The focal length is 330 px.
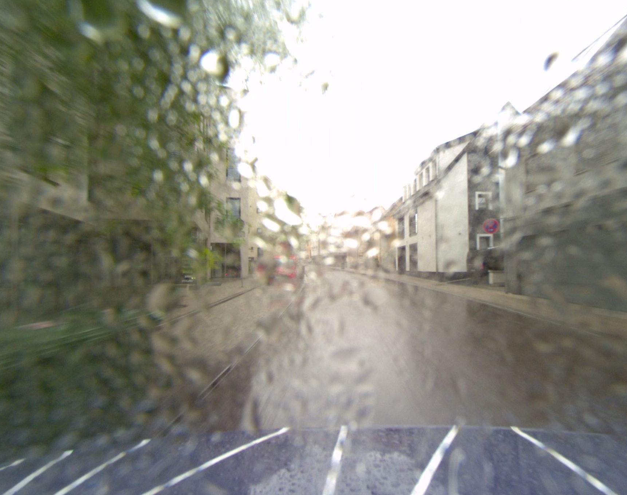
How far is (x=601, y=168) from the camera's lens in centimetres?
820

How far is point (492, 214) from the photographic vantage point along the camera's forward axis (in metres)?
20.0

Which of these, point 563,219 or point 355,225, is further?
point 355,225

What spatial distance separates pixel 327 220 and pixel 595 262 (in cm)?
7018

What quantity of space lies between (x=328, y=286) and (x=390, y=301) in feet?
26.0

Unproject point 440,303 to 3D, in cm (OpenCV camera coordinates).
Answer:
(805, 350, 1995)

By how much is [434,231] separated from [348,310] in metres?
12.8

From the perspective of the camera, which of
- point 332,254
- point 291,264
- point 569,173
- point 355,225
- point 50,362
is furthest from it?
point 332,254

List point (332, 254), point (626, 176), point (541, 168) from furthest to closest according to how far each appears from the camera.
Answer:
1. point (332, 254)
2. point (541, 168)
3. point (626, 176)

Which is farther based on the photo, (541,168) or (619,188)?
(541,168)

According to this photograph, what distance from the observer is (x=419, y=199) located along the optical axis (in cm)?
2333

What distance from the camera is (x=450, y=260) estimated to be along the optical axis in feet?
65.4

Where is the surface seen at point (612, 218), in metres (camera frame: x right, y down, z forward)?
(7.54, -0.72, 7.63)

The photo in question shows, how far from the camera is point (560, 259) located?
9.61m

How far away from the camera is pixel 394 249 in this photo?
34710 millimetres

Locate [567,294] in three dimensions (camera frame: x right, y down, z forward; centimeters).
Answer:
(781, 142, 936)

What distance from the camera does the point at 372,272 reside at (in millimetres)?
36985

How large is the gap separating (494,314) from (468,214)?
1262 centimetres

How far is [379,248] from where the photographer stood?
4043 centimetres

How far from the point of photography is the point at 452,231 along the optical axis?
20025mm

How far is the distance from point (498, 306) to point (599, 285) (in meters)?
2.82

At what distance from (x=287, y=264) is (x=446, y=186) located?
1125 centimetres

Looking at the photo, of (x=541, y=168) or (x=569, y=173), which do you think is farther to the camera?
(x=541, y=168)
